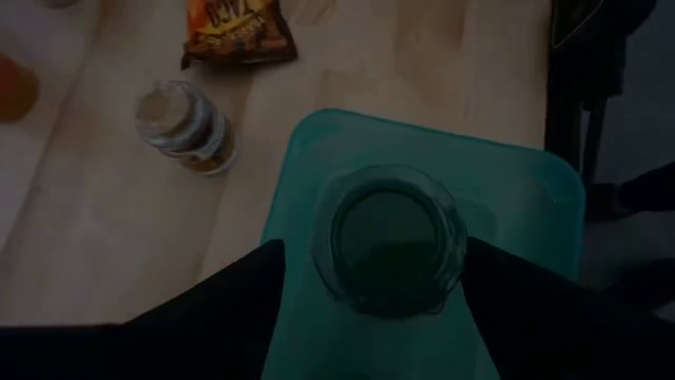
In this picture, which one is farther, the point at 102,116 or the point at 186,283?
the point at 102,116

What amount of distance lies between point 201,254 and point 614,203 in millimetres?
1099

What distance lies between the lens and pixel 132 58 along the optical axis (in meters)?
0.255

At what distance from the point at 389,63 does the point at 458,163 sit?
8.4 centimetres

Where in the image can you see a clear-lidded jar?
(389,238)

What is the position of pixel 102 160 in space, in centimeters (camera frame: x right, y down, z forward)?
(-16.6, -2.3, 23.6)

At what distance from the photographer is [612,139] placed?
3.247ft

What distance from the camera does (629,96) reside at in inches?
40.07

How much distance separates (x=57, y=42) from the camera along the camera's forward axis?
0.867 ft

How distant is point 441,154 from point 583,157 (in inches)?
3.21

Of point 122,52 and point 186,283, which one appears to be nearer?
point 186,283

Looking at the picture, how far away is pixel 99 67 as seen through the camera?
0.839 feet

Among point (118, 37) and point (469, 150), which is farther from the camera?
point (118, 37)

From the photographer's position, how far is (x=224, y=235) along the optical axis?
217 millimetres

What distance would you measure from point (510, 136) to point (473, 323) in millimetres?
118

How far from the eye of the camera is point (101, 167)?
9.27 inches

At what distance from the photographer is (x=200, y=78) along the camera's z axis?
24.6cm

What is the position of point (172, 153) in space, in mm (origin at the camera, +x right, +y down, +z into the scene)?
(-94, -22, 190)
